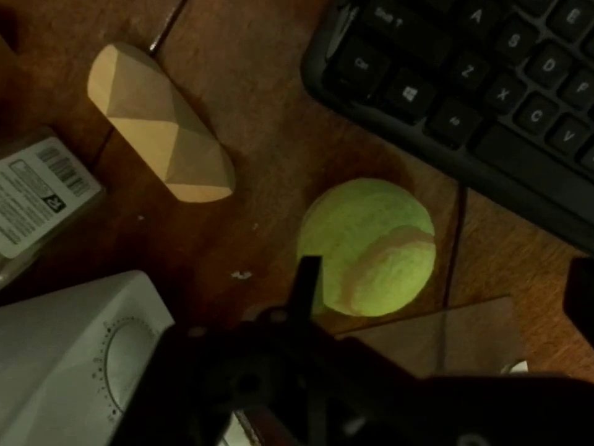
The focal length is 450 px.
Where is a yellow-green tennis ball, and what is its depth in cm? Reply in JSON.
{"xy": [366, 225], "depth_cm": 18.1}
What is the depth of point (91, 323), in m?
0.18
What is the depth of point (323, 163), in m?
0.23
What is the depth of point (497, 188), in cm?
22.0
